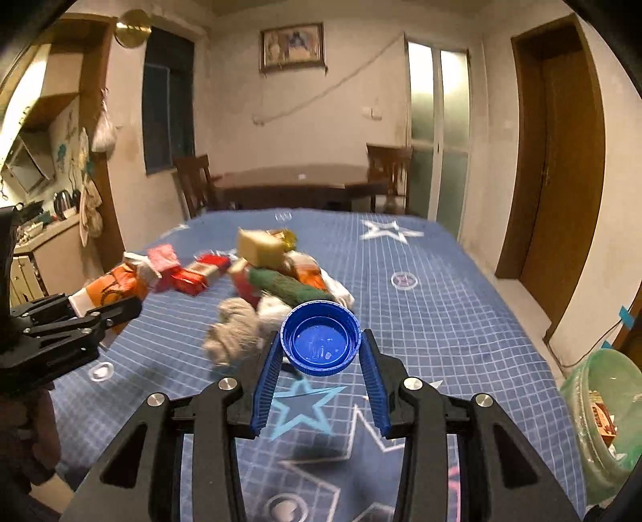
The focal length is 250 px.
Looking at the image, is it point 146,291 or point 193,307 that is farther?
point 193,307

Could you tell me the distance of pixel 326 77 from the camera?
1635mm

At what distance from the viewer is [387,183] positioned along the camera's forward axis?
122.2cm

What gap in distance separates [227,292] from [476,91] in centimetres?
259.6

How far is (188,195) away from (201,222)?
1304mm

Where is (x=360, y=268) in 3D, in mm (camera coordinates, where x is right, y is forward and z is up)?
(57, 371, 7)

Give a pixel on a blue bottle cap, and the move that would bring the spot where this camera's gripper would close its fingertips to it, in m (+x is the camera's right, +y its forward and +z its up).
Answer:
(321,338), offset (-0.002, -0.011, 0.005)

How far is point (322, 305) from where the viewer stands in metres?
0.123

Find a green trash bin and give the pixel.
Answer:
(602, 413)

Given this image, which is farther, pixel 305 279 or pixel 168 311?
pixel 168 311

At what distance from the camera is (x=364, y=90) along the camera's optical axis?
166.4 centimetres

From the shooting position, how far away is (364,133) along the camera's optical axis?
6.093 ft

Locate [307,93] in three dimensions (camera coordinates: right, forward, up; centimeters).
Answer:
(-12.3, 172.5, 155.6)

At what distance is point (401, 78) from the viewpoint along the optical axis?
156.3 centimetres

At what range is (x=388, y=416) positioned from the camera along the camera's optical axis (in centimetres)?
6.2

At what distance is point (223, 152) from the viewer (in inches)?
80.96

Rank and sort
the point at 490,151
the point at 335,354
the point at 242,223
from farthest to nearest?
the point at 490,151 > the point at 242,223 > the point at 335,354

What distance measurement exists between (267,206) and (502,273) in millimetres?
1915

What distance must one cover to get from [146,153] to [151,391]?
1786mm
